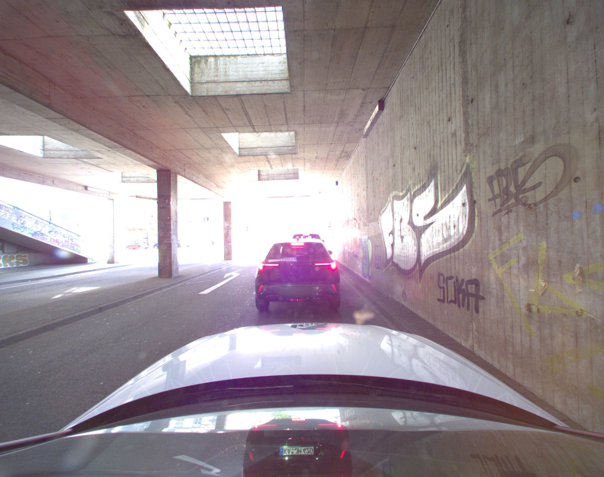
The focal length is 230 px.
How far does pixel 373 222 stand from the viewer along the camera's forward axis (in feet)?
22.1

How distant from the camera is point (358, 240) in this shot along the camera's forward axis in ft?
28.9

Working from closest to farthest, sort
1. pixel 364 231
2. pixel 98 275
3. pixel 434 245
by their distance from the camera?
pixel 434 245
pixel 364 231
pixel 98 275

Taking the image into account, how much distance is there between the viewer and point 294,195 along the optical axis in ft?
57.4

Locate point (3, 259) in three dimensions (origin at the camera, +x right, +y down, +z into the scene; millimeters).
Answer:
(-16910, 1225, 12606)

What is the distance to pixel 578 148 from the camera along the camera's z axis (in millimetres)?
1693

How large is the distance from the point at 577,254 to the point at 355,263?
7.55 m

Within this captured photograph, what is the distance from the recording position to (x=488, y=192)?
99.2 inches

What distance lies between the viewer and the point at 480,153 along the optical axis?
2606mm

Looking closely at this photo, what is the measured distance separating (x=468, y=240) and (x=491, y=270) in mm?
464

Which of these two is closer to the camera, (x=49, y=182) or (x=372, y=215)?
(x=372, y=215)

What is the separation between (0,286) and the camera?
27.9ft

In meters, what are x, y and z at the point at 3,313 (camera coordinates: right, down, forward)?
(-6.45, 1.61, 4.82)

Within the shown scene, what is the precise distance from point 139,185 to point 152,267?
487 cm

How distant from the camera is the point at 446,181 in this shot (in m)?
3.24

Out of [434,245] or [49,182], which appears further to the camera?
[49,182]

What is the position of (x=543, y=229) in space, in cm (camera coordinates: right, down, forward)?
(205, -7, 195)

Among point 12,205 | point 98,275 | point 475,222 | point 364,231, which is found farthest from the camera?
point 12,205

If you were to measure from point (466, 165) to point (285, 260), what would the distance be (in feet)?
10.5

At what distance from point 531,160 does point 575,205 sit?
54cm

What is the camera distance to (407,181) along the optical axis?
4467 mm

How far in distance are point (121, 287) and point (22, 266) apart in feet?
43.0

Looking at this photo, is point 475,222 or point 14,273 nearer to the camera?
point 475,222
